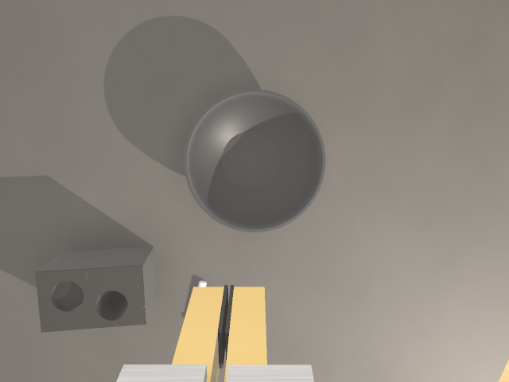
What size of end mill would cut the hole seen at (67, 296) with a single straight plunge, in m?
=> 0.024 m
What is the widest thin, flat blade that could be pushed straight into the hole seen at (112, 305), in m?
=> 0.024 m
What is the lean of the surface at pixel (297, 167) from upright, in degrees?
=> 44°
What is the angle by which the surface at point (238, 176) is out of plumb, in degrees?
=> 90°
